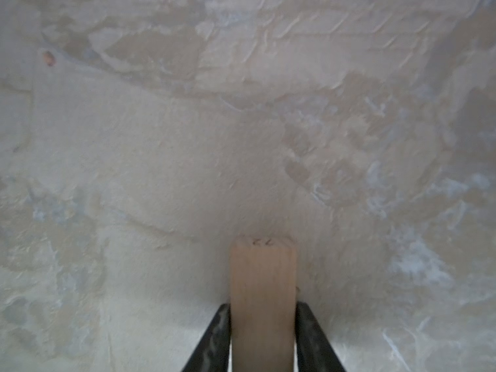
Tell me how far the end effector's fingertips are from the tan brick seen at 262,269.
about 26 millimetres
